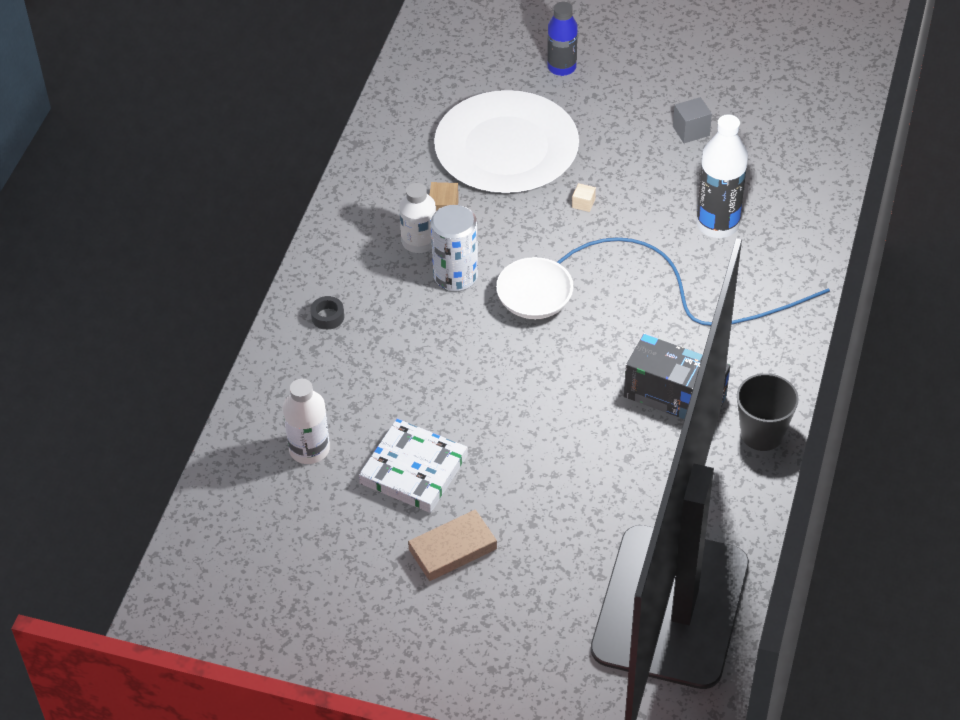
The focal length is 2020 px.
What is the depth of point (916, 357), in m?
4.065
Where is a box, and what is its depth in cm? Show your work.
Pixel: (663, 375)
Endpoints: (649, 406), (671, 344)
Span in the image = √((671 - 649)² + (406 - 344)²) = 66 px
Actual span ≈ 9.3 cm
Distance from the camera = focal length × actual span / span in the image = 2020 × 9.3 / 66 = 284.6 cm
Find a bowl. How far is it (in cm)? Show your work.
Pixel: (534, 288)
Endpoints: (497, 288), (572, 288)
Span in the image = 572 - 497 = 75 px
Actual span ≈ 10.9 cm
Distance from the camera = focal length × actual span / span in the image = 2020 × 10.9 / 75 = 293.6 cm
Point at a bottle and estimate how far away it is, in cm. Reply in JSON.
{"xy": [416, 218], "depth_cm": 295.4}
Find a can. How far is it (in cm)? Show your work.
Pixel: (454, 247)
Endpoints: (453, 205), (455, 290)
Span in the image = √((455 - 453)² + (290 - 205)²) = 85 px
Actual span ≈ 13.0 cm
Distance from the camera = focal length × actual span / span in the image = 2020 × 13.0 / 85 = 308.9 cm
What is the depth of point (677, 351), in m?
2.788
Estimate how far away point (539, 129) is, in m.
3.168
